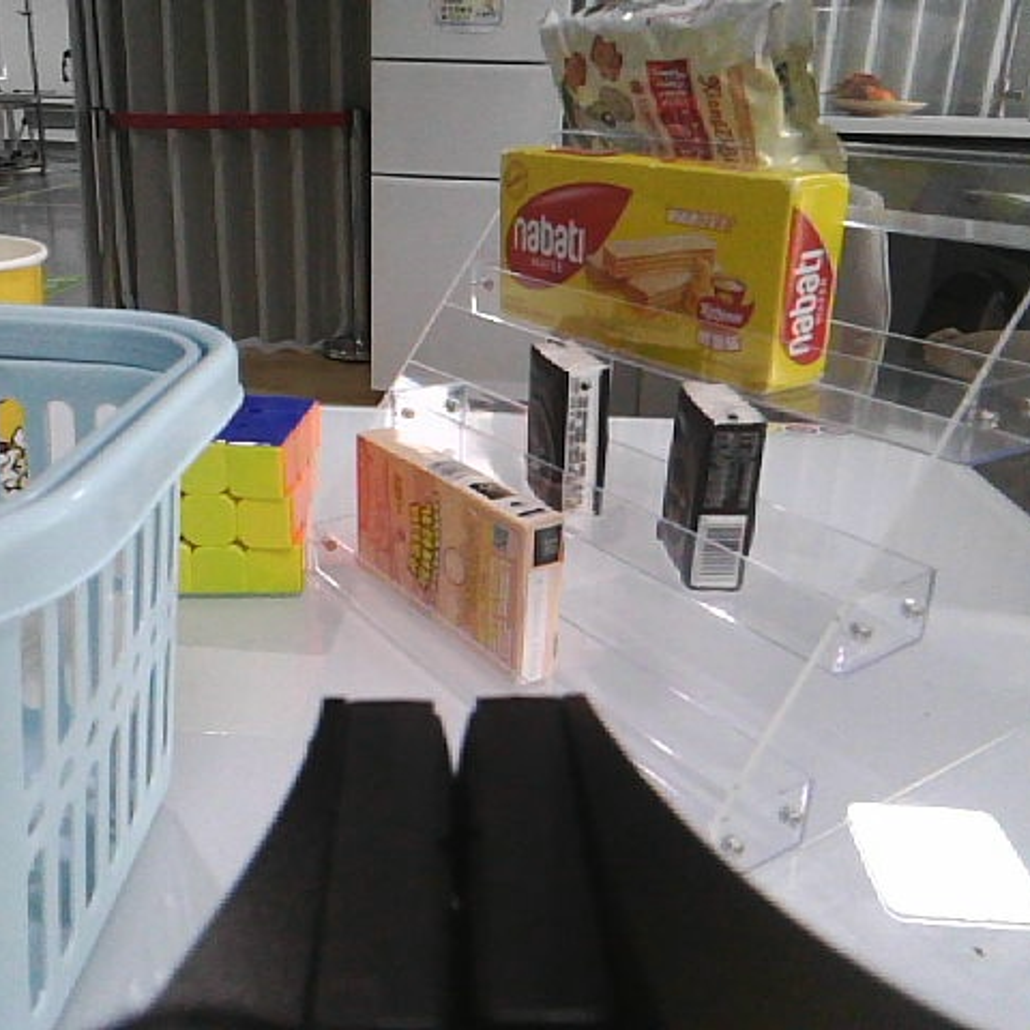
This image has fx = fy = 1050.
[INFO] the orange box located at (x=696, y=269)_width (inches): 3.6
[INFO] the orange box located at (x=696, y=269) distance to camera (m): 0.474
